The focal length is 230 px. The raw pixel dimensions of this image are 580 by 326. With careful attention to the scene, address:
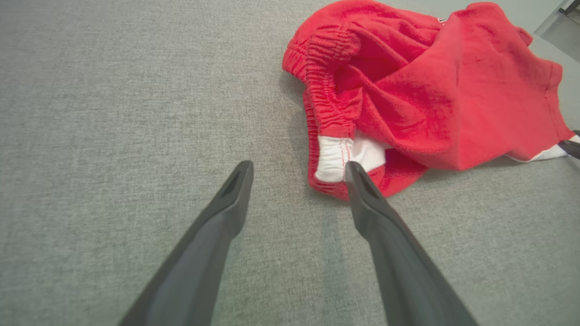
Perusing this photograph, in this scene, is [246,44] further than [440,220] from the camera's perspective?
Yes

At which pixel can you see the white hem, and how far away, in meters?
(337, 156), 0.114 meters

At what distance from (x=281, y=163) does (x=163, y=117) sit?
2.78 inches

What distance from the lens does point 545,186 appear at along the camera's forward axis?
0.161m

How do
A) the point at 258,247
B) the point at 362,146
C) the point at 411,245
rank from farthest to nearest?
the point at 362,146, the point at 258,247, the point at 411,245

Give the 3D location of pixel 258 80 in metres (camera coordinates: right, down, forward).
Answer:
(-0.021, -0.057, 0.155)

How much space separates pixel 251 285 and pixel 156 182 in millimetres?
65

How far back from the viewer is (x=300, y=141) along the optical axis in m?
0.136

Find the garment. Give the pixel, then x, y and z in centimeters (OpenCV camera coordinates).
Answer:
[428,93], at (7.6, -3.8, 12.2)

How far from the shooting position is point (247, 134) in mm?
131

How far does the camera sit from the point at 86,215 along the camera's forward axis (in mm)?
96

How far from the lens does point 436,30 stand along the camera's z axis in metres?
0.164

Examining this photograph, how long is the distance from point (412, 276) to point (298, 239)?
0.187 ft

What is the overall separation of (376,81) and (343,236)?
9.2 cm

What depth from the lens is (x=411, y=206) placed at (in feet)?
0.428

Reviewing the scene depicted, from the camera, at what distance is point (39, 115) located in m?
0.113

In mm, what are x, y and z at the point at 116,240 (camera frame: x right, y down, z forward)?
(-73, 33, 95)

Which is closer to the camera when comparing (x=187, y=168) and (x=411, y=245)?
(x=411, y=245)

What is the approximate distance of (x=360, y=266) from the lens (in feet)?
0.361
